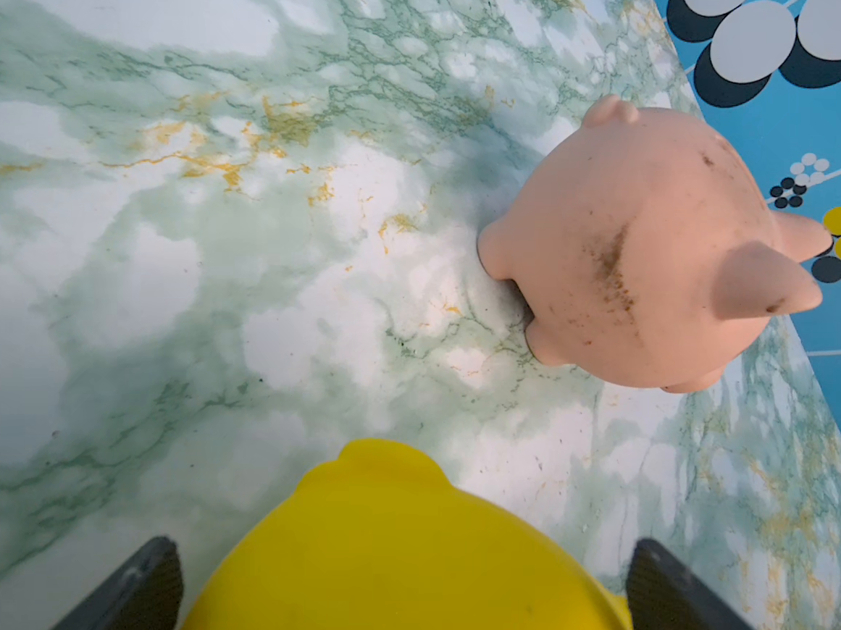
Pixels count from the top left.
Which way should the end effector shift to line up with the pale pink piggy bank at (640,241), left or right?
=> right
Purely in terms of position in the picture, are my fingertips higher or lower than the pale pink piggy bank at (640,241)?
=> lower
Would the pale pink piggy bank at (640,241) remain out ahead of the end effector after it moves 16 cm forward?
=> no
